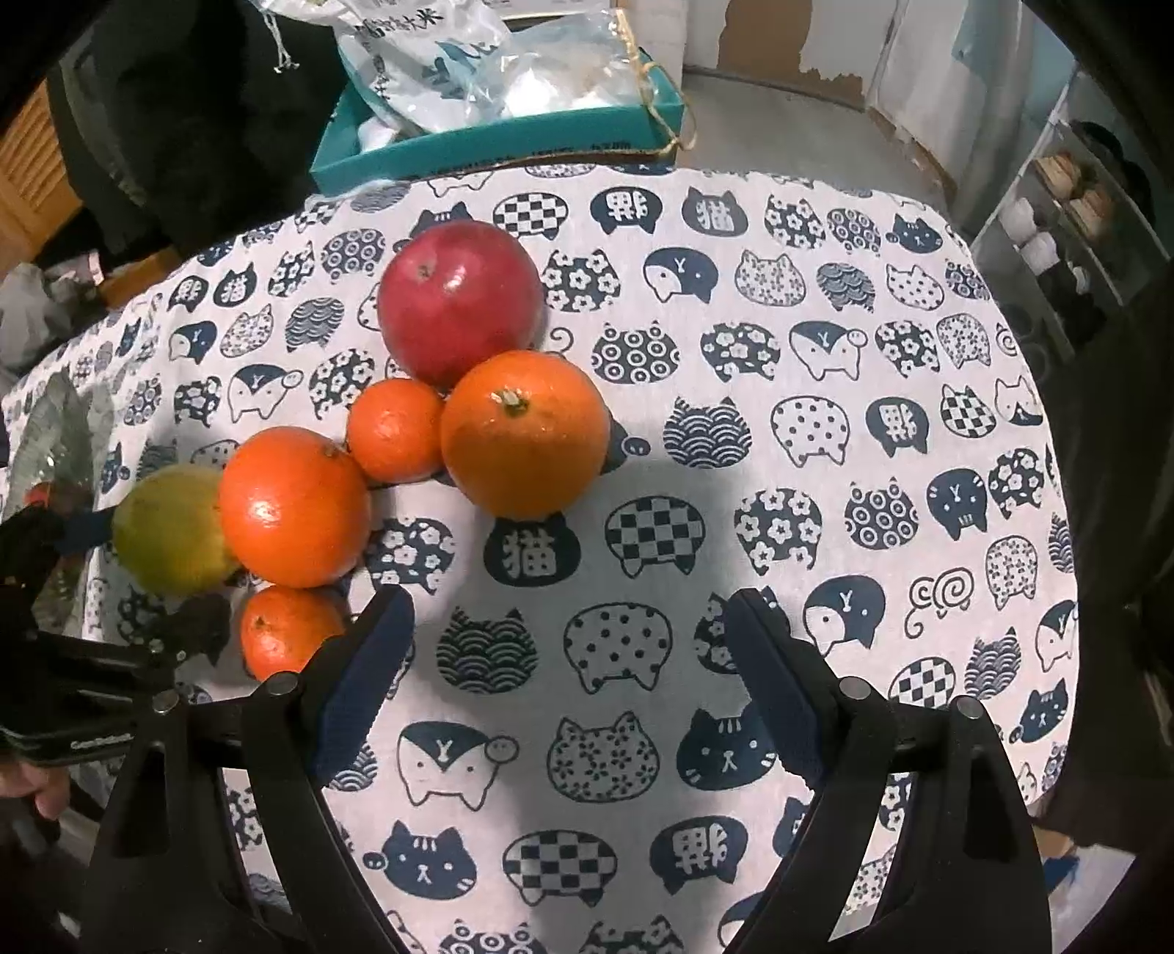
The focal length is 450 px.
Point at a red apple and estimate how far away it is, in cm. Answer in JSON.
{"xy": [462, 296], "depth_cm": 15.6}
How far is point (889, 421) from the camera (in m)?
0.18
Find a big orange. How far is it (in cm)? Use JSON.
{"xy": [295, 501], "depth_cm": 13.4}
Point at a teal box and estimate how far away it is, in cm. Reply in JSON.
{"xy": [601, 130], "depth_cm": 31.5}
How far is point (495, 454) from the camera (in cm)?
14.7
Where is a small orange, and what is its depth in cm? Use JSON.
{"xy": [393, 425], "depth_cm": 16.1}
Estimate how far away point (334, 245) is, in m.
0.22
